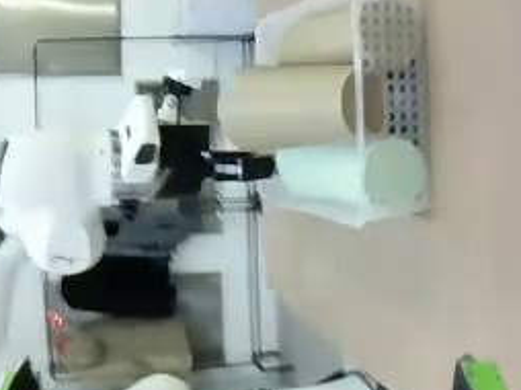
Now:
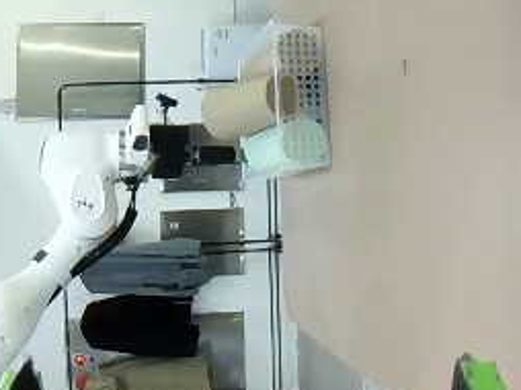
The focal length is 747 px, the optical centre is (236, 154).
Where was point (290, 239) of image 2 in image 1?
[271, 203]
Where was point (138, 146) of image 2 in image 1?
moved
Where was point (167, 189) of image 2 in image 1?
hidden
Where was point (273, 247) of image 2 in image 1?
[252, 206]
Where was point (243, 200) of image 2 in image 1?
hidden
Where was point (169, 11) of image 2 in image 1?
out of view
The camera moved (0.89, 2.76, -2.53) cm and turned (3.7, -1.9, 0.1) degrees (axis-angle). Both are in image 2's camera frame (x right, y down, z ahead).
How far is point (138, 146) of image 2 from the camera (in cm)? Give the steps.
Same point in image 1: it moved, so can't triangulate
Depth ~ 115.8 cm
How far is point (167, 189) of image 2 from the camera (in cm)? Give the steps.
Same point in image 1: hidden, so can't triangulate
Depth ~ 428.3 cm
